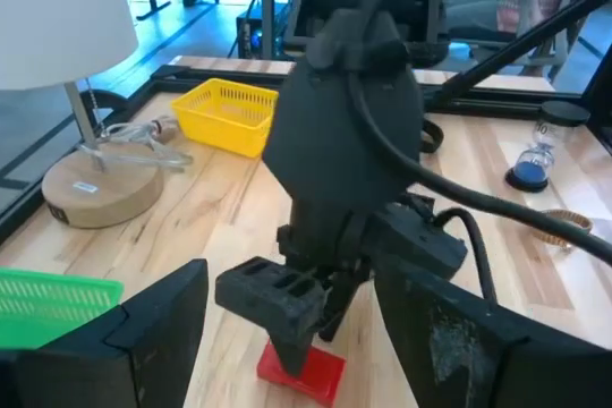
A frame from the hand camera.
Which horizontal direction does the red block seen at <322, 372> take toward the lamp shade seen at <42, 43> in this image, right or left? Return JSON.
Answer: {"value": "left"}
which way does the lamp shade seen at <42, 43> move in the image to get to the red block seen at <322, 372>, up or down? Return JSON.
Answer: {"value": "down"}
